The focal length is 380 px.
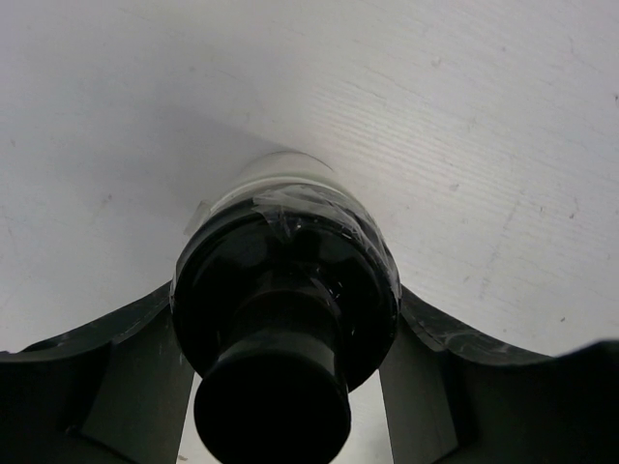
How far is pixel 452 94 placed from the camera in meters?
0.180

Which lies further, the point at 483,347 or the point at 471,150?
the point at 471,150

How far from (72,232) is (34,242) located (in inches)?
0.83

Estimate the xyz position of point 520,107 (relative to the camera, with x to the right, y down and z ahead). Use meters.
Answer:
(0.106, -0.062, 0.182)

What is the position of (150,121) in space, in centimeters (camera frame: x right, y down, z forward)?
(-7.2, -5.4, 17.9)

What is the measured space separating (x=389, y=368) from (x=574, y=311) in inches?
6.59

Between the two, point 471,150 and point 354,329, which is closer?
point 354,329

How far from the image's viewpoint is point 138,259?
19.9cm

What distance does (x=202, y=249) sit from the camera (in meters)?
0.090

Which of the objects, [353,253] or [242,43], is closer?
[353,253]

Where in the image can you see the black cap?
[288,291]

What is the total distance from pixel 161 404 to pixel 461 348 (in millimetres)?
78

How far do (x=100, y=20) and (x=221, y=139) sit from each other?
0.072m

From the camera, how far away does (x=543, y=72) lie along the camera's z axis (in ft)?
0.584

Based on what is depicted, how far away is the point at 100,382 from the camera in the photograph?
0.072m

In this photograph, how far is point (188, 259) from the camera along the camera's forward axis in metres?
0.091

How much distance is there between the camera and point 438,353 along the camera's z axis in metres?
0.071

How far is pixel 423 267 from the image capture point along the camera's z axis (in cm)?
20.5
